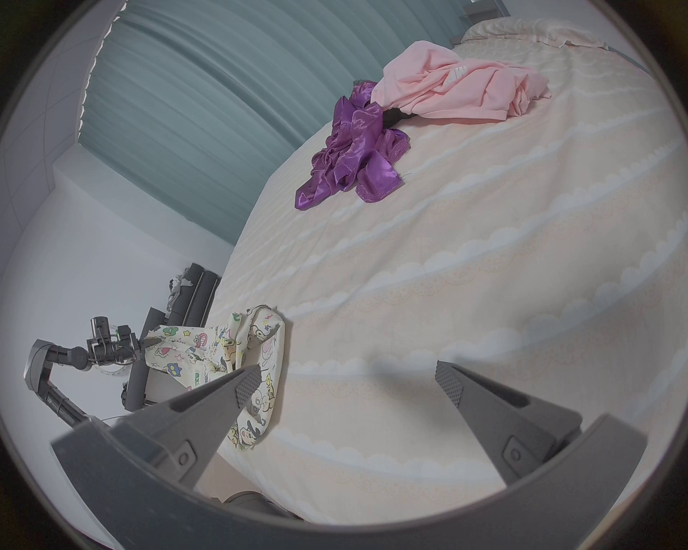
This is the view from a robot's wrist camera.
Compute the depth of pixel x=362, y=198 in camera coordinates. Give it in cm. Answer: 26.7 cm
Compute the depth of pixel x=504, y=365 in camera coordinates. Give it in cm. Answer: 8.3 cm
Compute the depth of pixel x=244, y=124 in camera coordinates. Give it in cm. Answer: 107.3 cm
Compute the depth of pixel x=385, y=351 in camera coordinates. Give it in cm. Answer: 14.0 cm
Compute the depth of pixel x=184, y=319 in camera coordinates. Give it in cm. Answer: 145.1 cm
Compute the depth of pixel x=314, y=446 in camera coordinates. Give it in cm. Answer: 13.1 cm
